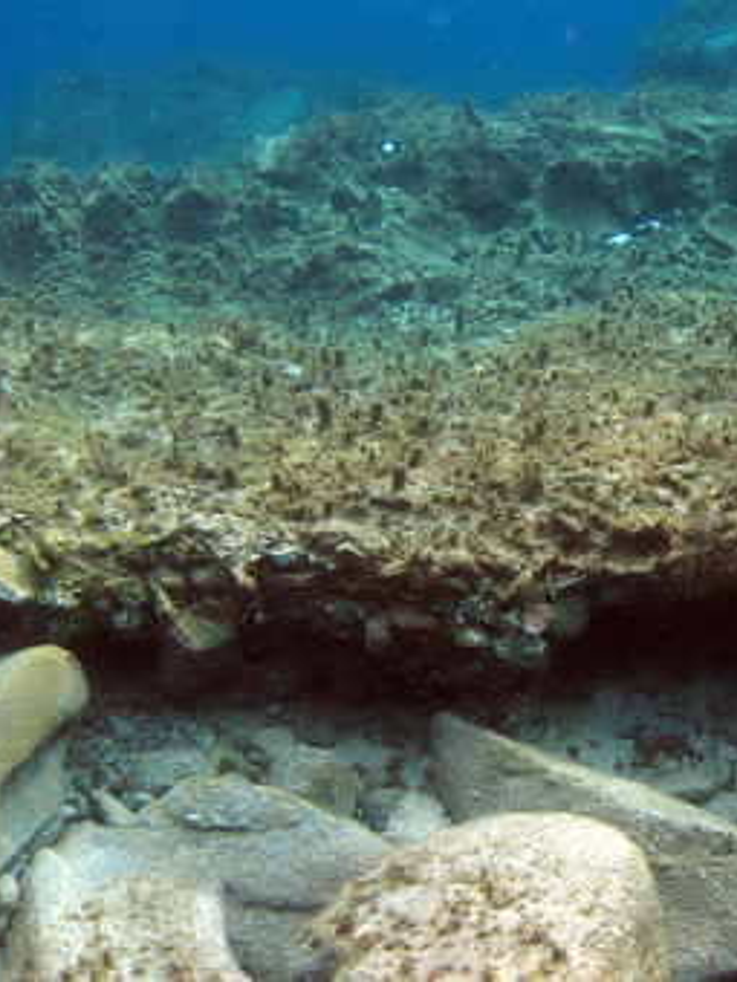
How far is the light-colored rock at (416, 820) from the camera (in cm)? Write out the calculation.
Opposite edges: (385, 822), (450, 822)
Real size ≈ 26.1 cm
Size in pixels = 450 − 385 = 65 px
Focal length ≈ 1010 px
Depth = focal length × real size ÷ size in pixels = 1010 × 26.1 ÷ 65 = 405.6 cm
